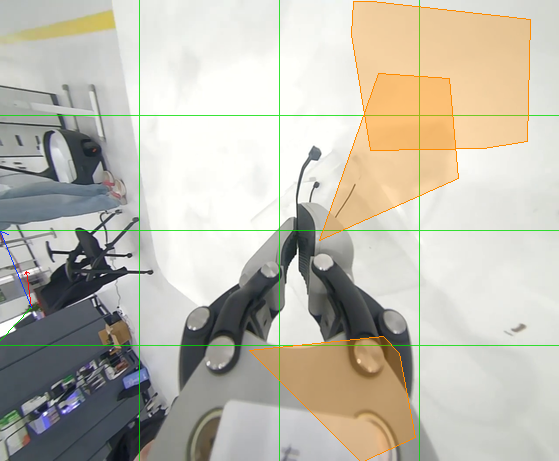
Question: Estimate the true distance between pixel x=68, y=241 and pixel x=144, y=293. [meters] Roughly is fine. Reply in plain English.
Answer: Roughly 1.63 metres.

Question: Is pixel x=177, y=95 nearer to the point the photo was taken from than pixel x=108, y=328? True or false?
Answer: True

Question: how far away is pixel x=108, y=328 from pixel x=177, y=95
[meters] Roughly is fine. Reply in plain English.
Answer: Close to 5.51 metres.

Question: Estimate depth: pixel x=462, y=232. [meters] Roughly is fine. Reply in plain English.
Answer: About 0.13 metres.

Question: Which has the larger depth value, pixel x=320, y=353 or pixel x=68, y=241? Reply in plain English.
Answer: Pixel x=68, y=241.

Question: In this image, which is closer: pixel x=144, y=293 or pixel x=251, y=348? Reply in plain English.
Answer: Pixel x=251, y=348, by the look of it.

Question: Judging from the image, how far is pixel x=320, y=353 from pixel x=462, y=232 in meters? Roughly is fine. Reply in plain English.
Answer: Somewhere around 0.12 metres.

